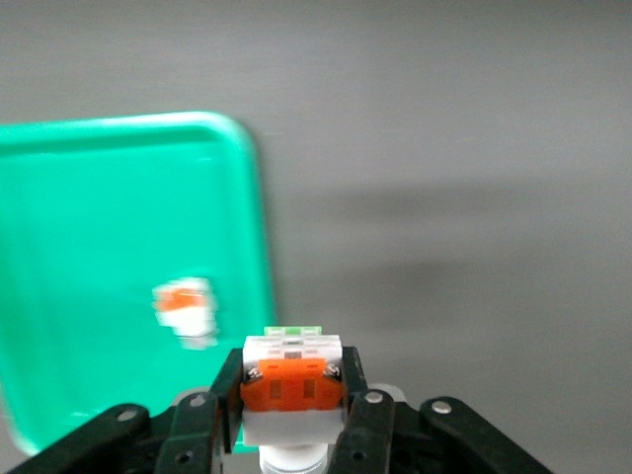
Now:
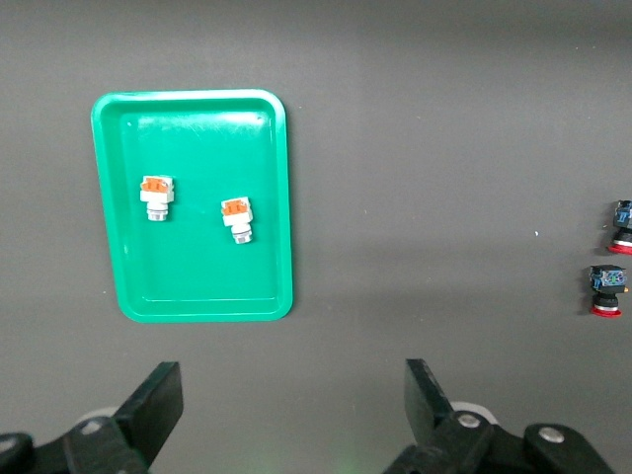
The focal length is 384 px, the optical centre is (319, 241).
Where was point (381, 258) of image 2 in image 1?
[411, 351]
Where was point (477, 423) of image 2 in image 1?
on the gripper
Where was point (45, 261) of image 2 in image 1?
out of view
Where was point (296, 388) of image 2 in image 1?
out of view
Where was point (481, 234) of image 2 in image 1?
[562, 310]
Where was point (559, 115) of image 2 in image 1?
out of view
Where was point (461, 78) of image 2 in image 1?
[536, 72]
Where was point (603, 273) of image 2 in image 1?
out of view
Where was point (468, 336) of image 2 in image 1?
[539, 448]
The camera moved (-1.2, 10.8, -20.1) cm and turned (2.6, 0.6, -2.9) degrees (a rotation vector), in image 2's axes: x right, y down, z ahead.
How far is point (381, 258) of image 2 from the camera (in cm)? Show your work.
Same point in image 1: (411, 351)
Lens distortion: small
Without the rotation = (411, 351) rotated by (-2.6, -0.6, 2.9) degrees = (402, 374)
Parallax in y = 374 − 258 = 116 px
Pixels from centre = 374 − 241 = 133 px
Depth = (focal length × move down − pixels from centre × move ahead) / parallax = (384 × 10.8 − 133 × (-20.1)) / 116 = (4147.2 − (-2673.3)) / 116 = 6820.5 / 116 = 58.8 cm
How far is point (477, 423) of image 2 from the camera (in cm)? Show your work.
Same point in image 1: it moves with the camera, so can't triangulate
Estimated depth ≈ 10.3 cm
